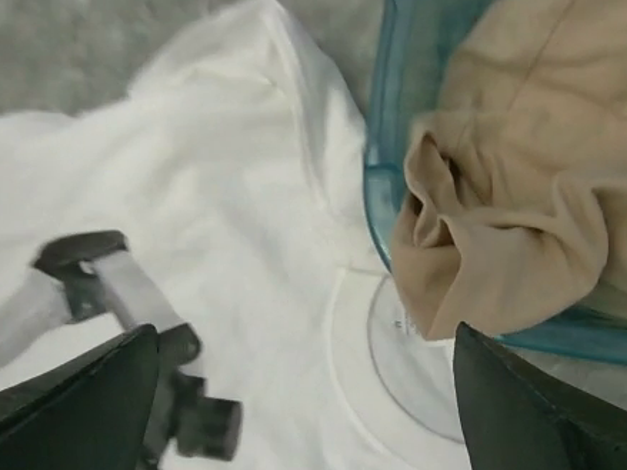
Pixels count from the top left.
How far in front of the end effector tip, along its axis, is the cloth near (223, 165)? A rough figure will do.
21 cm.
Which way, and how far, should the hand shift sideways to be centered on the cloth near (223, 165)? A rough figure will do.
Left by 6 cm.
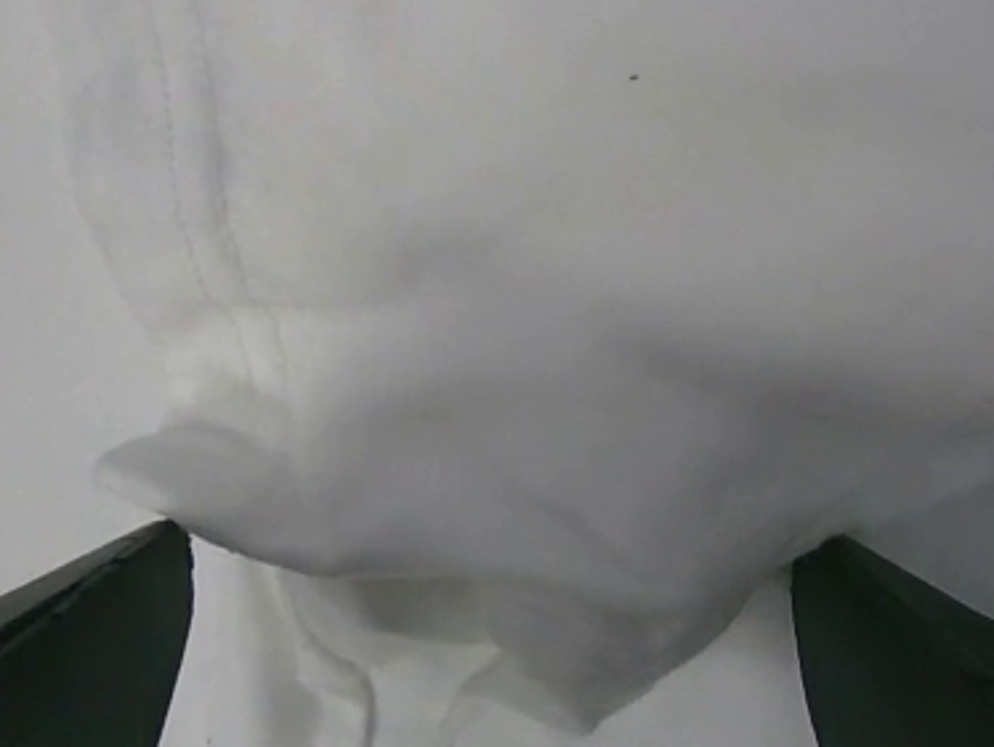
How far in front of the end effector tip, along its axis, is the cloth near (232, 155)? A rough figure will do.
5 cm.
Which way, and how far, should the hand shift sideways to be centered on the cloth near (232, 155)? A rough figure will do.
Left by 4 cm.
